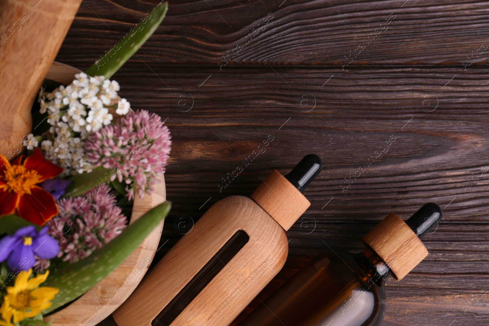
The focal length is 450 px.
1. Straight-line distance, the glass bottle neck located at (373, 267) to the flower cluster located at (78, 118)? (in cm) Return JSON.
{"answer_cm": 19.6}
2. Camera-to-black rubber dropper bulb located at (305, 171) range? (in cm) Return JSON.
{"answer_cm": 28.1}
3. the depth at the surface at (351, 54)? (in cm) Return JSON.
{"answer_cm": 31.9}
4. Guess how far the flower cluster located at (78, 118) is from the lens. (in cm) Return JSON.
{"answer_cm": 22.8}
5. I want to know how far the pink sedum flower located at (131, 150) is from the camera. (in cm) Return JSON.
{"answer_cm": 23.2}
